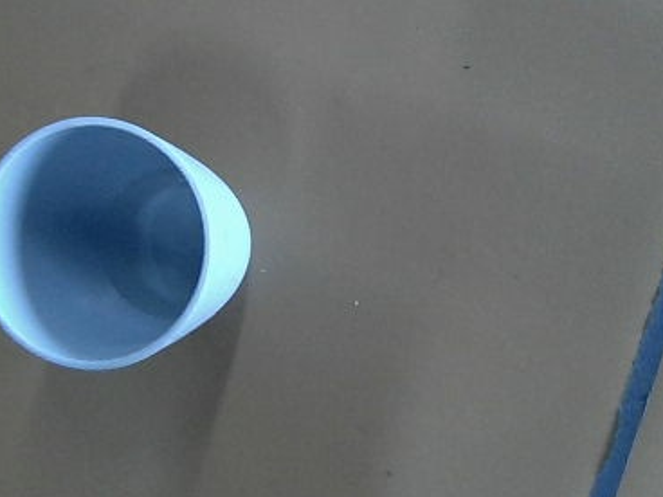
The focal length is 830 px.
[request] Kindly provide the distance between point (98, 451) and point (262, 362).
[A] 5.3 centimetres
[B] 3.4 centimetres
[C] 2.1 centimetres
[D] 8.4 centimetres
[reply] [D] 8.4 centimetres
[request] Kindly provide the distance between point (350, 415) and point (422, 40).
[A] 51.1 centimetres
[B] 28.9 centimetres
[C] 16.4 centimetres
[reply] [C] 16.4 centimetres
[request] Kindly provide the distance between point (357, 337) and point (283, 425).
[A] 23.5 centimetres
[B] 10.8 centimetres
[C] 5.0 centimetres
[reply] [C] 5.0 centimetres
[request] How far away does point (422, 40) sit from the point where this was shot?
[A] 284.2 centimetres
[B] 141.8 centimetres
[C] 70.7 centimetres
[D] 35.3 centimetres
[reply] [D] 35.3 centimetres
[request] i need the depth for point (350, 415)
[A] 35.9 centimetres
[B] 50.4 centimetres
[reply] [A] 35.9 centimetres
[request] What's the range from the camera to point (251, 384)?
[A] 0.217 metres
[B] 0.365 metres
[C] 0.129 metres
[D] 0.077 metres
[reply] [B] 0.365 metres
